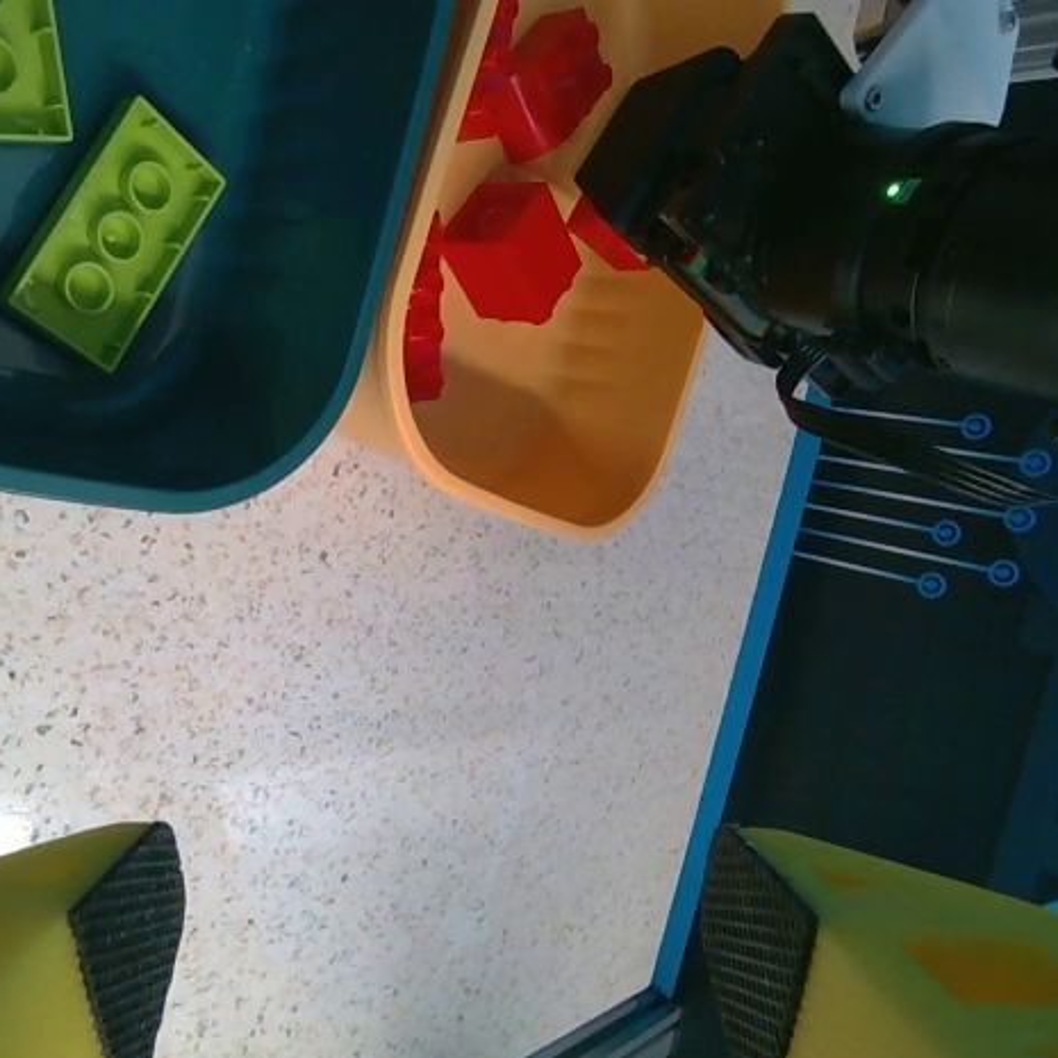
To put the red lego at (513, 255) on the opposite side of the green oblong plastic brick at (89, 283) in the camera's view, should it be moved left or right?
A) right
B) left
B
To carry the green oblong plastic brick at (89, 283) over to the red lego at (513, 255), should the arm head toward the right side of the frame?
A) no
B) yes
B
